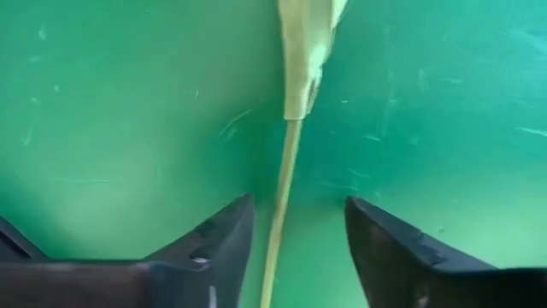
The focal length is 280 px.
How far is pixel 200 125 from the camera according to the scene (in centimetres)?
9.8

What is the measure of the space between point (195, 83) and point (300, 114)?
37 mm

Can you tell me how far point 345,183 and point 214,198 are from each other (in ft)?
0.167

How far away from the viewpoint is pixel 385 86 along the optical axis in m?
0.093

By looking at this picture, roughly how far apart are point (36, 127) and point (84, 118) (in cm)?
1.9

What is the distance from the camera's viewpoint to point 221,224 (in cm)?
7.5

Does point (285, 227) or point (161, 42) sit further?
point (285, 227)

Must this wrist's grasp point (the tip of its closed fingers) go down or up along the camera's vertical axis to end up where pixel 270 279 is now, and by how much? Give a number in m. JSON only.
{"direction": "down", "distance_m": 0.034}

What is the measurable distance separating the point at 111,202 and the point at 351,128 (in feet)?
0.319

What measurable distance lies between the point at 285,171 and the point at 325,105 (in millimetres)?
27

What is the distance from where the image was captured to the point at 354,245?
0.311 ft

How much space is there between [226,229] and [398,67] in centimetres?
7.4

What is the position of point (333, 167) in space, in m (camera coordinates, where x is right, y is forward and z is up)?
(0.021, 0.103, -0.004)

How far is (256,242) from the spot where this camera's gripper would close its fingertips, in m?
0.025

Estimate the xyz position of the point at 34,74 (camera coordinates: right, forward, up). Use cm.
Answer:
(-8.3, 9.4, 2.8)

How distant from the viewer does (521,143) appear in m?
0.098

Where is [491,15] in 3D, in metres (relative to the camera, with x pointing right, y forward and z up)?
(0.067, 0.084, 0.043)

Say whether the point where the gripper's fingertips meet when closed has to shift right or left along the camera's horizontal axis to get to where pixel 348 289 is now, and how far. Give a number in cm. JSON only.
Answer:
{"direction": "right", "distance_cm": 2.2}

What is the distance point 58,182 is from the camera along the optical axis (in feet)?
0.352

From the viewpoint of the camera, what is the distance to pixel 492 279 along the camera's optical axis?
4.3 centimetres

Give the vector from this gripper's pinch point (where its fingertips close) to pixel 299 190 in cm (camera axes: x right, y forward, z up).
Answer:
(-0.1, -0.4, 0.6)

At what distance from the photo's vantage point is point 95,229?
0.114m

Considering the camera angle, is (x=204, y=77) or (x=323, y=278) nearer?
(x=204, y=77)

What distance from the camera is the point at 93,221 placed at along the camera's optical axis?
113 millimetres
